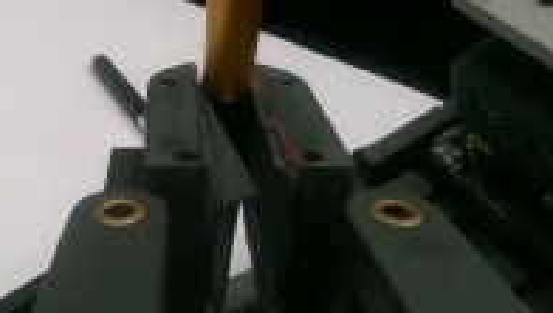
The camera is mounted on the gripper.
Query: What's the depth to the spot at (114, 1)? Answer in cm.
Result: 50.9 centimetres
Query: how much further back is the spot at (540, 195) compared to the spot at (181, 215)
Answer in cm.
Result: 10.3 centimetres
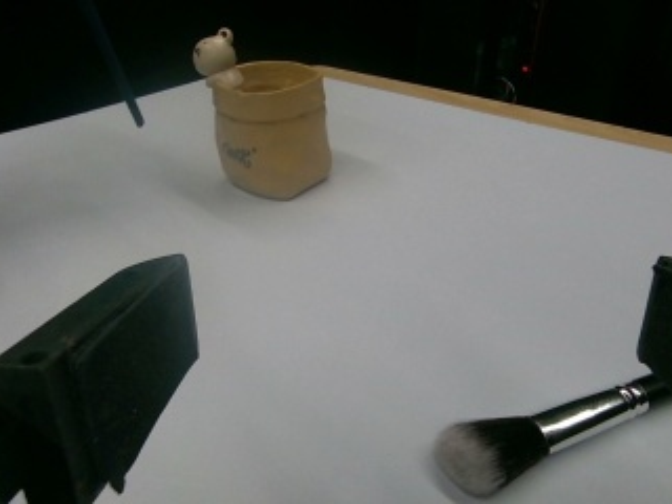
Query: What's the depth to the spot at (372, 393)? Answer in cm.
Result: 18.8 centimetres
Query: how much further back is the spot at (242, 219) compared to the spot at (259, 418)
Answer in cm.
Result: 12.8 centimetres
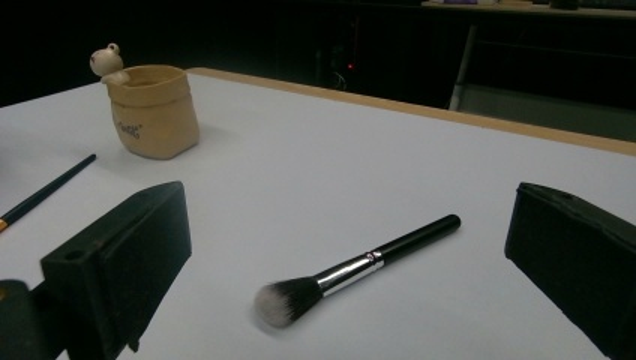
Query: What's the depth to the spot at (281, 342)? Answer in cm.
Result: 16.8 centimetres
Query: how much further back is the spot at (224, 165) compared to the spot at (224, 222)
Answer in cm.
Result: 7.2 centimetres
